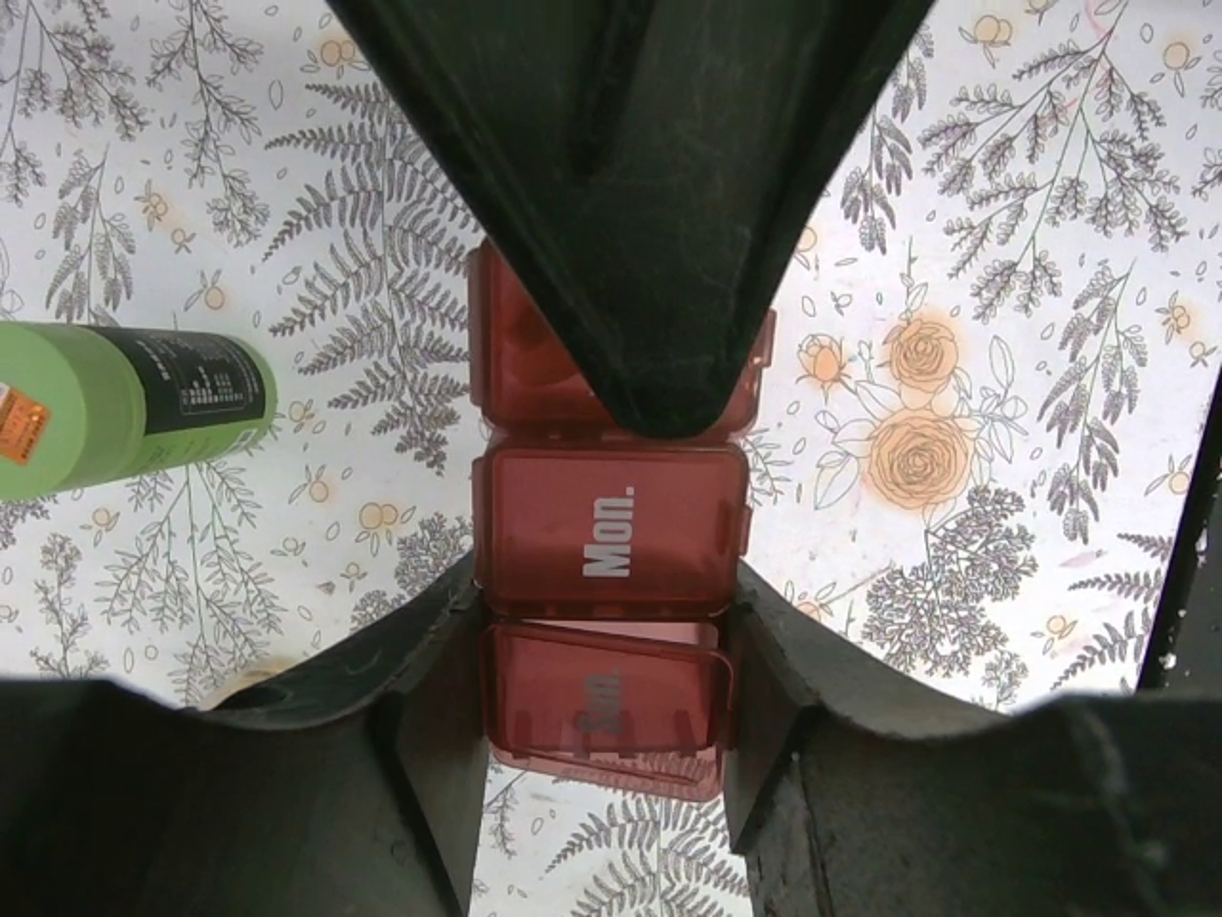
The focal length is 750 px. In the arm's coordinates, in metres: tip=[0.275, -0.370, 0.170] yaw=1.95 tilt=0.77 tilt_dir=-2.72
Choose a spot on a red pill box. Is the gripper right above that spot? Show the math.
Red pill box: pixel (617, 530)
Spot straight below the gripper: (604, 562)
Gap right in the picture ≈ 0.003 m
Gap up in the picture ≈ 0.014 m
Picture right, in the arm's axes = (cos(yaw), sin(yaw)) = (cos(1.95), sin(1.95)) = (-0.370, 0.929)
Picture up, in the arm's axes = (-sin(yaw), cos(yaw)) = (-0.929, -0.370)
Move = gap right * picture right + gap up * picture up = 0.003 * (-0.370, 0.929) + 0.014 * (-0.929, -0.370) = (-0.014, -0.002) m
New position = tip + move = (0.275, -0.370) + (-0.014, -0.002) = (0.261, -0.372) m
Distance to move = sqrt((-0.014)^2 + (-0.002)^2) = 0.014 m
Lined up (within 0.02 m)? 0.014 < 0.02, so yes
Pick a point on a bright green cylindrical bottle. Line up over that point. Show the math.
Bright green cylindrical bottle: pixel (104, 405)
Spot straight below the gripper: (604, 562)
Gap right in the picture ≈ -0.143 m
Gap up in the picture ≈ 0.029 m
Picture right, in the arm's axes = (cos(yaw), sin(yaw)) = (cos(1.95), sin(1.95)) = (-0.370, 0.929)
Picture up, in the arm's axes = (-sin(yaw), cos(yaw)) = (-0.929, -0.370)
Move = gap right * picture right + gap up * picture up = -0.143 * (-0.370, 0.929) + 0.029 * (-0.929, -0.370) = (0.026, -0.144) m
New position = tip + move = (0.275, -0.370) + (0.026, -0.144) = (0.301, -0.514) m
Distance to move = sqrt(0.026^2 + (-0.144)^2) = 0.146 m
Already lined up (within 0.02 m)? 0.146 >= 0.02, so no
